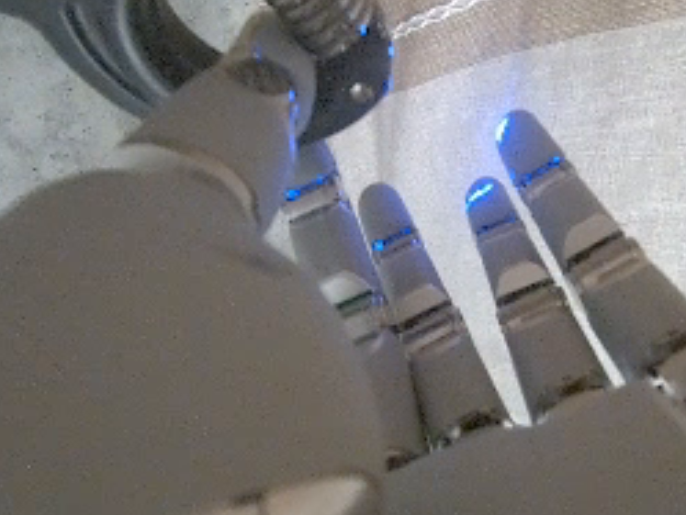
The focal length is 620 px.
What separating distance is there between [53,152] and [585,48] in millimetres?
623

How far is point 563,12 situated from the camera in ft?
1.49

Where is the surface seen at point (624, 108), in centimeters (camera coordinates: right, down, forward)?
(21.6, -10.5, 44.4)

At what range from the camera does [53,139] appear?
801 millimetres

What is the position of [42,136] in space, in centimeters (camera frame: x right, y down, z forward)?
(-33.2, -12.7, 79.5)

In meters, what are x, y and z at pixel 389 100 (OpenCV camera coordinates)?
(0.057, -0.158, 0.687)

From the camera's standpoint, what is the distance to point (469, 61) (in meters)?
0.57

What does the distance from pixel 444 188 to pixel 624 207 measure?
0.767ft

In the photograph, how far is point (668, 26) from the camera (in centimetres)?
38.4

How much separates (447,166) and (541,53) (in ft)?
0.62

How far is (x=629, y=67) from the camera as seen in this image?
16.72 inches

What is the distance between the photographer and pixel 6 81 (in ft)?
2.52

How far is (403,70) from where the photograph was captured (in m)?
0.65

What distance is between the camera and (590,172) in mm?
501

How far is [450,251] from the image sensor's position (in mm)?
734
